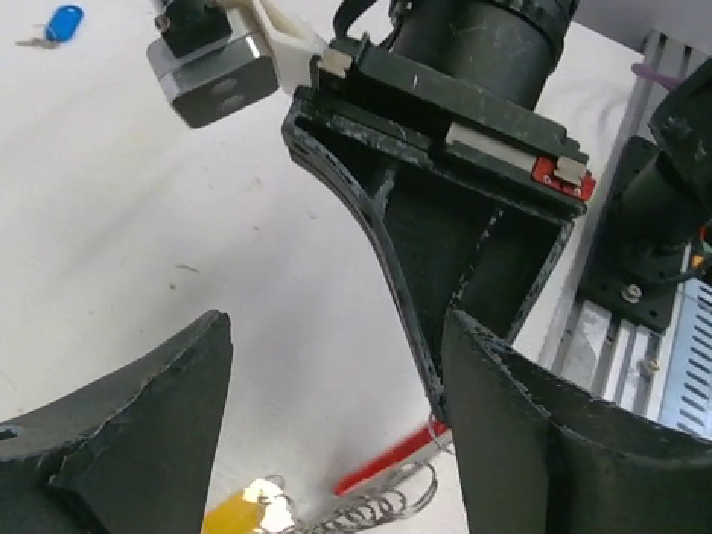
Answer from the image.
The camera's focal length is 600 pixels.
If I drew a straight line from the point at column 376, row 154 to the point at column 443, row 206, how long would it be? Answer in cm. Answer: Roughly 3.0 cm
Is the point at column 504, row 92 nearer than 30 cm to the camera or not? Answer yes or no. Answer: Yes
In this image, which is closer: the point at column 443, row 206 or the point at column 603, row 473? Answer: The point at column 603, row 473
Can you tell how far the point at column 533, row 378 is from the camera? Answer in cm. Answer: Roughly 10.0 cm
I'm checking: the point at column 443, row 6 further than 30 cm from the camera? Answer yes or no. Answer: No
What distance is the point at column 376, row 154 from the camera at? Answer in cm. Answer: Roughly 19.6 cm
